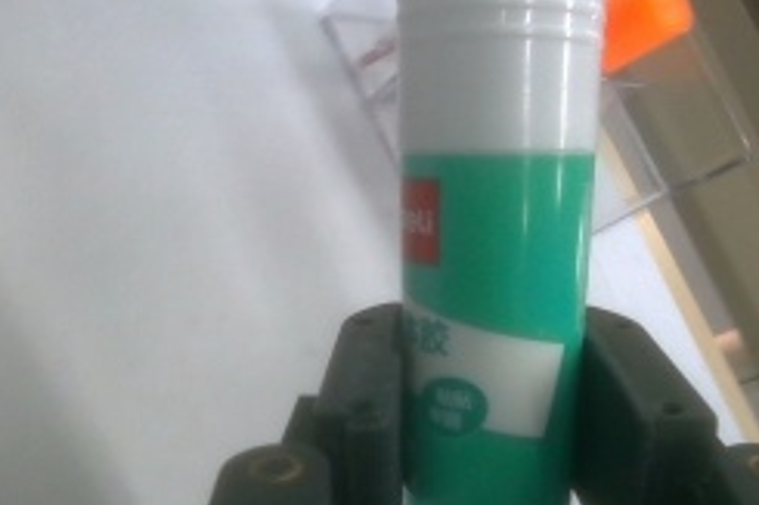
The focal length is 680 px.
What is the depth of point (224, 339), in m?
0.17
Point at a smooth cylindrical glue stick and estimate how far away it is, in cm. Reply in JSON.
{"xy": [503, 20], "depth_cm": 7.3}
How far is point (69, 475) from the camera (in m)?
0.14
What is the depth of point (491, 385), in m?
0.08
